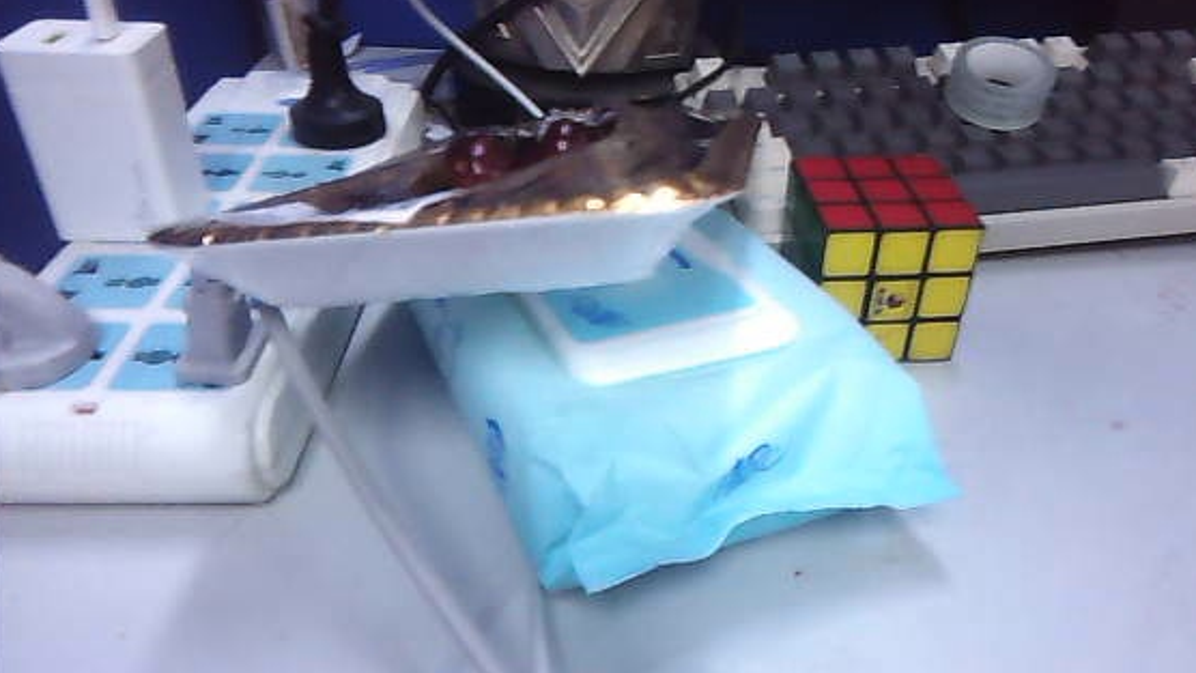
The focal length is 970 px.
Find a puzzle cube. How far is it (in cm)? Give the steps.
Position in the image: (887, 231)
Edges: (799, 258), (975, 258)
Apparent span = 975 - 799 = 176 px
True span: about 6.1 cm
Depth = focal length * true span / apparent span = 970 * 6.1 / 176 = 33.6 cm
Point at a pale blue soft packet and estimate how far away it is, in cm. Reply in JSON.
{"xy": [629, 478], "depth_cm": 23.7}
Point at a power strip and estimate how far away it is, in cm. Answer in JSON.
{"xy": [119, 431], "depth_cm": 27.2}
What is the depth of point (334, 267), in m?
0.219
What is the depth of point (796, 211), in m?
0.364
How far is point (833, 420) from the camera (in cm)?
26.0
